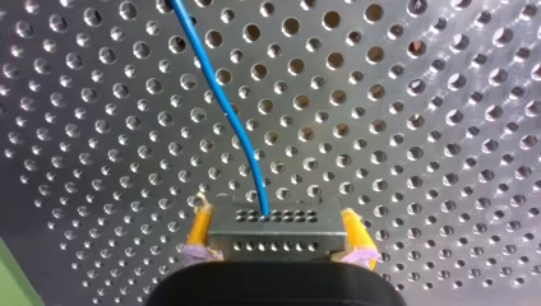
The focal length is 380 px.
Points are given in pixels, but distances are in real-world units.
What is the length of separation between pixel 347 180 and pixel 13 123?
20.8cm

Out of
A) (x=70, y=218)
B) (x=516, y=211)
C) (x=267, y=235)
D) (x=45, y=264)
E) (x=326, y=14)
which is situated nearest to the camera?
(x=267, y=235)

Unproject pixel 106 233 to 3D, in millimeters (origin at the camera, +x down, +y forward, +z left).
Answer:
(51, 277, 119)

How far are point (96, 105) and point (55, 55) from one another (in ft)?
0.108

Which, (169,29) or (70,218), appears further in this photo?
(70,218)

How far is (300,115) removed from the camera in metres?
0.216

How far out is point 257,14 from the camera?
19.1 cm

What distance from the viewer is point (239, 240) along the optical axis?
122mm

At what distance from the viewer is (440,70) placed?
197 millimetres

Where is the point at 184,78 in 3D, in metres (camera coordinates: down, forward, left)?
(-0.047, 0.214, 0.049)

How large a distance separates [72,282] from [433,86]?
0.299 m

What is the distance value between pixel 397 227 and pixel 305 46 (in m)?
0.132

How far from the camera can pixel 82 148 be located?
0.241 m

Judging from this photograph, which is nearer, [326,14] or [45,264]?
[326,14]

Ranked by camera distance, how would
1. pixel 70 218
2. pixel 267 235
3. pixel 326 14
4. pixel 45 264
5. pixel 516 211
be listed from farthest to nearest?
pixel 45 264
pixel 70 218
pixel 516 211
pixel 326 14
pixel 267 235

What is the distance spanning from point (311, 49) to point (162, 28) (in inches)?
3.05

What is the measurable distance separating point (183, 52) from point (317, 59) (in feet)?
0.232

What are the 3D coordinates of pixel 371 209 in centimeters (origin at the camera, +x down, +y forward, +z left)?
(2.9, 24.5, -6.4)

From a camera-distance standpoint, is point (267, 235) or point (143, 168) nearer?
point (267, 235)

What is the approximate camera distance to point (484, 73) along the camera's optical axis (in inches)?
7.69

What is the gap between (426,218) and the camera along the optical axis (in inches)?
9.77

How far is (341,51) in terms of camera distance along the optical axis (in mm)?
196

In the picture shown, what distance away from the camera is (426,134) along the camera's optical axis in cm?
21.5
